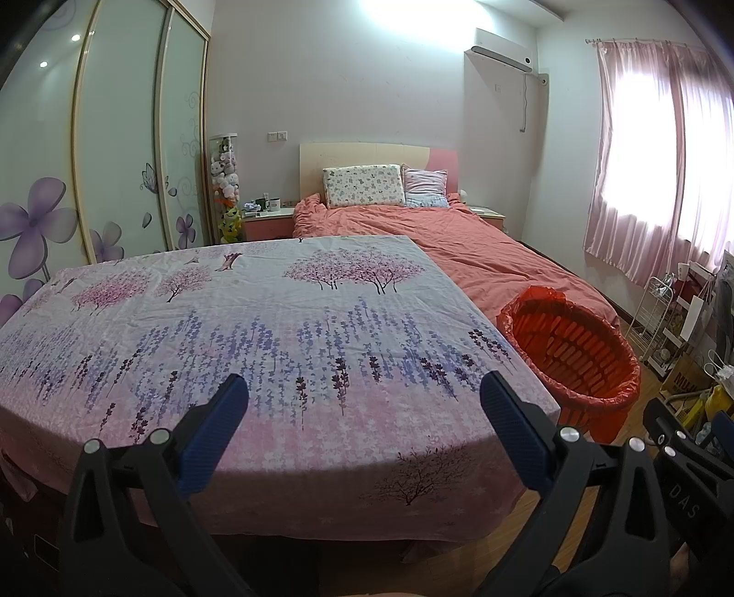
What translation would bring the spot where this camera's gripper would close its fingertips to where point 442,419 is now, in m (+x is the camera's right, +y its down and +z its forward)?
(0.071, 0.075, 0.105)

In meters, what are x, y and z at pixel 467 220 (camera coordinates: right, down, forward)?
(0.779, -0.608, 1.995)

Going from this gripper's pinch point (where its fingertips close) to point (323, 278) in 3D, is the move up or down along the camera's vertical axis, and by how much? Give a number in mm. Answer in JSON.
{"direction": "up", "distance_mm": 71}

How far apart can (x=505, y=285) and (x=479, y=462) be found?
955mm

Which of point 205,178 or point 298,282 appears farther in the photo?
point 205,178

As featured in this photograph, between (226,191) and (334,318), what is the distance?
2.17 meters

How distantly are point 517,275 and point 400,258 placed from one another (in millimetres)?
852

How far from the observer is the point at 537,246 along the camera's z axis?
277.8 cm

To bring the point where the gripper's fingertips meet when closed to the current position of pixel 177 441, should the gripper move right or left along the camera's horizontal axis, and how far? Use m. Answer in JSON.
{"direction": "left", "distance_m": 0.057}

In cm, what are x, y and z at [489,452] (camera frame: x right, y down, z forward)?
(11.8, 14.5, 22.2)

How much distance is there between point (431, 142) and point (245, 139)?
5.568 ft

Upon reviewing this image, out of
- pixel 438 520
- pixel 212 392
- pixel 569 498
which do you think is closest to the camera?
pixel 569 498

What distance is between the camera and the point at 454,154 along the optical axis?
7.734 ft

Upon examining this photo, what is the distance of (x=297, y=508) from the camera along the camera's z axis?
0.19 m

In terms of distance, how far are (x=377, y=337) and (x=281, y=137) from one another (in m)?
2.36

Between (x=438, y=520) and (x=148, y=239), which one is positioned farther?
(x=148, y=239)

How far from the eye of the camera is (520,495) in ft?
0.93

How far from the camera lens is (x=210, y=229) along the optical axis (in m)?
2.24

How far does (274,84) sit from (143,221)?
5.250 feet

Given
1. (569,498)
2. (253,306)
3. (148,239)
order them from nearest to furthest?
(569,498)
(253,306)
(148,239)

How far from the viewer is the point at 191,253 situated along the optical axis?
593 millimetres

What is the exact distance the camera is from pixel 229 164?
1.91 metres

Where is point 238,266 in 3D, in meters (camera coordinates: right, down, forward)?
(-0.254, -0.068, 0.522)

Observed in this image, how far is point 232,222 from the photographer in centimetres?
211.7

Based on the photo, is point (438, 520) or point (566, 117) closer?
point (438, 520)

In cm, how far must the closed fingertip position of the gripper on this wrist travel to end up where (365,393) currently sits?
14.5

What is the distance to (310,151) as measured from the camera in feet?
6.94
